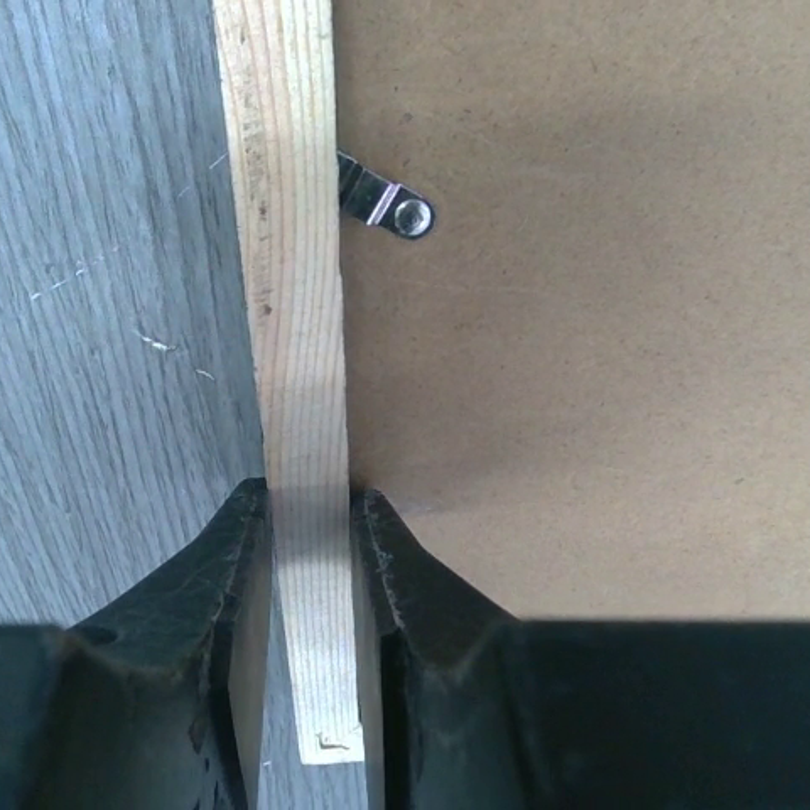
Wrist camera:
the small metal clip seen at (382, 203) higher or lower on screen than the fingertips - higher
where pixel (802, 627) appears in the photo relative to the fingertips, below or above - below
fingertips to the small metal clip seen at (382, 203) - 0.06 meters
